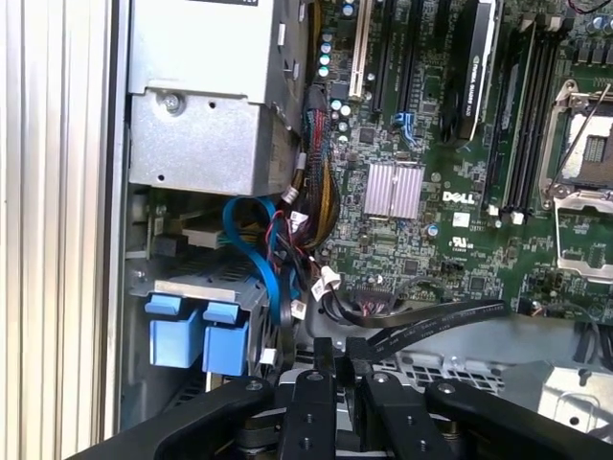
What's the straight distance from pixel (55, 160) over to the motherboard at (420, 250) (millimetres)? Somewhere around 264 mm.
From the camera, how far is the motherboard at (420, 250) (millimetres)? Estimated at 321 mm.
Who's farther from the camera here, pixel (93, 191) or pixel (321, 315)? Pixel (321, 315) is deeper.
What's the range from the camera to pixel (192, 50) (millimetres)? Estimated at 172 mm.
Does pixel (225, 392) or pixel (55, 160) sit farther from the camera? Pixel (55, 160) is the more distant one.
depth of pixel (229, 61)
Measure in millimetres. About 172 mm from the camera.
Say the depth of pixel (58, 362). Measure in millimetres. About 190 mm.
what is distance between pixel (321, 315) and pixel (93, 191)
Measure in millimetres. It's about 227 mm.
